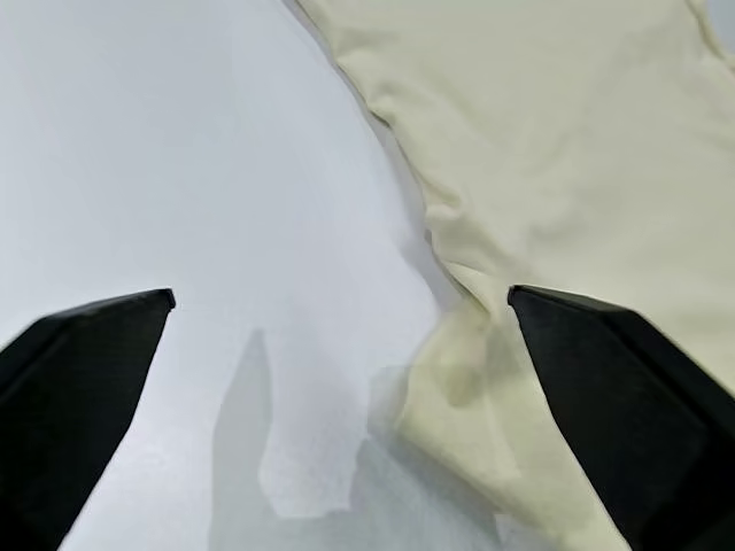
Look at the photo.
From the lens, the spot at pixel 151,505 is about 121 millimeters away.
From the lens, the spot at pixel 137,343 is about 85 millimeters away.
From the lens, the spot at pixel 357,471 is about 135 millimeters away.
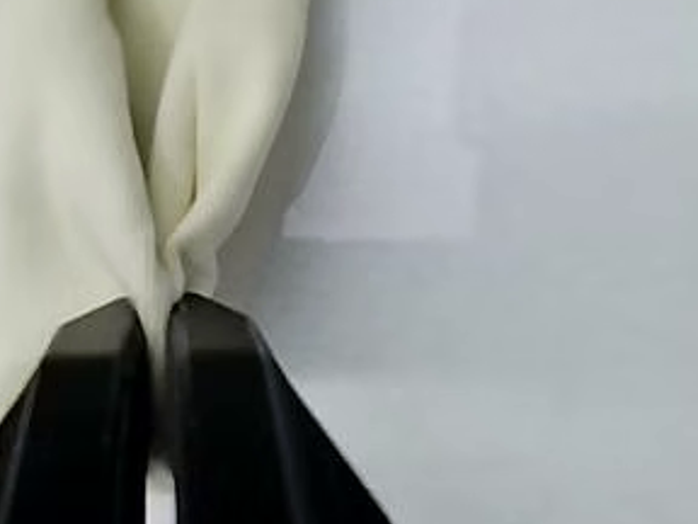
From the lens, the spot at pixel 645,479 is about 108 millimeters away.
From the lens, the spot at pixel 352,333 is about 116 millimeters away.
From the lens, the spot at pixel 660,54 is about 122 millimeters away.
